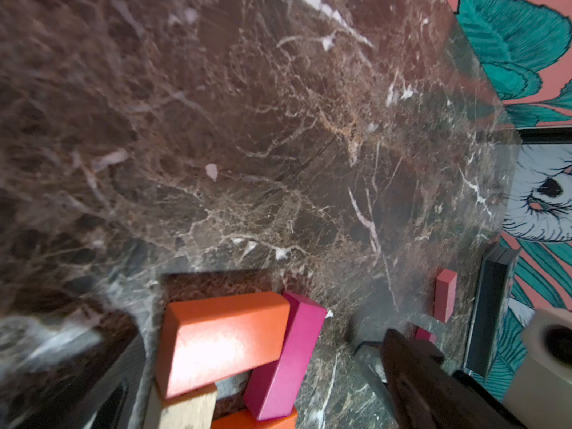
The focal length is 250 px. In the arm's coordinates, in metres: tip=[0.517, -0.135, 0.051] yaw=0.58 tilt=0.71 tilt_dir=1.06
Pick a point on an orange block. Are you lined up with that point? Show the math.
Orange block: at (223, 335)
Spot straight below the gripper: (237, 321)
Error right in the picture ≈ -0.007 m
Error up in the picture ≈ -0.004 m
Picture right, in the arm's axes = (cos(yaw), sin(yaw)) = (cos(0.58), sin(0.58)) = (0.836, 0.548)
Picture up, in the arm's axes = (-sin(yaw), cos(yaw)) = (-0.548, 0.836)
Move = error right × picture right + error up × picture up = -0.007 × (0.836, 0.548) + (-0.004) × (-0.548, 0.836) = (-0.004, -0.007) m
Goal = tip + move = (0.517, -0.135) + (-0.004, -0.007) = (0.513, -0.142) m
Distance to move = √((-0.004)² + (-0.007)²) = 0.008 m
Lined up (within 0.02 m)? 0.008 < 0.02, so yes
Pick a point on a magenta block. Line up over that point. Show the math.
Magenta block: at (446, 281)
Spot straight below the gripper: (237, 321)
Error right in the picture ≈ 0.318 m
Error up in the picture ≈ -0.080 m (measured parallel to the ground, though from here the point appears above the landing spot)
Picture right, in the arm's axes = (cos(yaw), sin(yaw)) = (cos(0.58), sin(0.58)) = (0.836, 0.548)
Picture up, in the arm's axes = (-sin(yaw), cos(yaw)) = (-0.548, 0.836)
Move = error right × picture right + error up × picture up = 0.318 × (0.836, 0.548) + (-0.080) × (-0.548, 0.836) = (0.310, 0.107) m
Goal = tip + move = (0.517, -0.135) + (0.310, 0.107) = (0.827, -0.028) m
Distance to move = √(0.310² + 0.107²) = 0.328 m
Lined up to begin with (within 0.02 m)? 0.328 ≥ 0.02, so no
